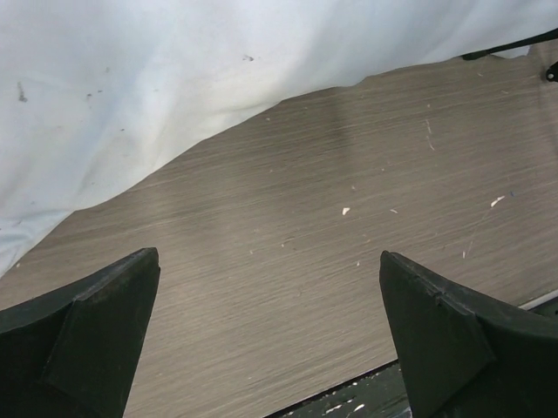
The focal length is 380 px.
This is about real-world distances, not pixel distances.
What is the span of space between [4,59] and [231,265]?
0.25 meters

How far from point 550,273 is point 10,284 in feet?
2.18

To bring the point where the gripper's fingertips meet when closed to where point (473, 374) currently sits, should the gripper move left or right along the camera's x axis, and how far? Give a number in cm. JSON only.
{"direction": "right", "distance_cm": 4.6}

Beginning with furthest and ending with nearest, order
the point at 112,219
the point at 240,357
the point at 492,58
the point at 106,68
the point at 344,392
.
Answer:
the point at 492,58, the point at 344,392, the point at 240,357, the point at 112,219, the point at 106,68

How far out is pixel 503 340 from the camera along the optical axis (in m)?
0.07

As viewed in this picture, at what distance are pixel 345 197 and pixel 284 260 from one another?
99 mm

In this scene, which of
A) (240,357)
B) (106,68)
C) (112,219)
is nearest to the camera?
(106,68)

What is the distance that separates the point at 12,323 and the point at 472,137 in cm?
52.3

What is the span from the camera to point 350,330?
0.43 m

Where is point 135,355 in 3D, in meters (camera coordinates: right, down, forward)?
(-0.048, 0.049, 0.124)

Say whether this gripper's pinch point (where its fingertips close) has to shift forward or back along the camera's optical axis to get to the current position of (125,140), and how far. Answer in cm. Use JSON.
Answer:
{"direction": "forward", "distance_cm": 9.7}

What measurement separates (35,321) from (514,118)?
59.1 centimetres

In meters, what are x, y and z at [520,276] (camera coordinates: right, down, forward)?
(0.336, 0.094, 0.524)

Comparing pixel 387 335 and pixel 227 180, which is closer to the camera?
pixel 227 180

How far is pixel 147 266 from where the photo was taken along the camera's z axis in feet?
0.45

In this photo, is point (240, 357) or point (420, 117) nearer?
point (240, 357)

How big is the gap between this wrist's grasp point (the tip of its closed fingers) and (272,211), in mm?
241

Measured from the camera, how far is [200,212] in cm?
36.4

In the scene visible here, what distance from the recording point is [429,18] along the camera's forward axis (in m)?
0.28

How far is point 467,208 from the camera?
0.49m

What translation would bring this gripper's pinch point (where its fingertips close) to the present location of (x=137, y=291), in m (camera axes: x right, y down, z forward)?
(-0.043, 0.009, -0.024)

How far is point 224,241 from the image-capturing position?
373 millimetres

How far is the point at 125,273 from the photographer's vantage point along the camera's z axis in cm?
11.6

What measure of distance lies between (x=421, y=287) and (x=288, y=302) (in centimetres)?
30.3

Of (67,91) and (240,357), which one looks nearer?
(67,91)

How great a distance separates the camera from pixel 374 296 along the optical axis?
1.438ft

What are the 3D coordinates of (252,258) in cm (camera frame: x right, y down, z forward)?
(-2.7, 5.0, 38.4)
